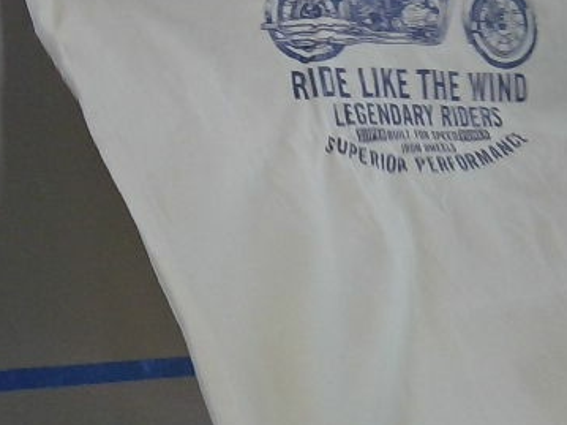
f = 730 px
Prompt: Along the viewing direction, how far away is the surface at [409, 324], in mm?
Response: 342

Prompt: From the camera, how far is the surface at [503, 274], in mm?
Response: 383

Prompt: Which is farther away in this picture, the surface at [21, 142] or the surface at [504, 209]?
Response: surface at [504, 209]

